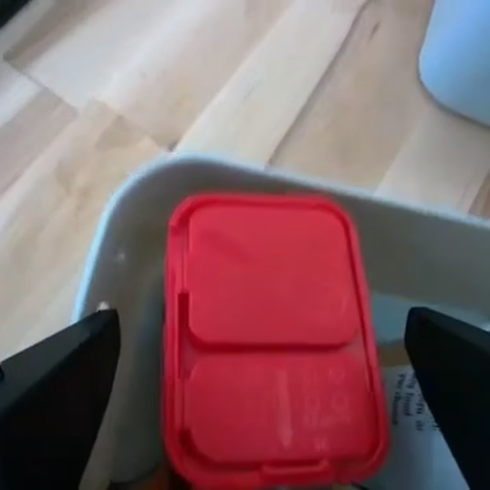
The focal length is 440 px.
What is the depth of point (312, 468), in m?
0.086
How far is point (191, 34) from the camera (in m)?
0.214
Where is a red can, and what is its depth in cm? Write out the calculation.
Location: (270, 339)
Endpoints: (162, 341), (374, 341)
Size in the image = 374 − 162 = 212 px
True size ≈ 4.7 cm
Depth = focal length × true size ÷ size in the image = 440 × 4.7 ÷ 212 = 9.8 cm
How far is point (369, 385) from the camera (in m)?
0.094
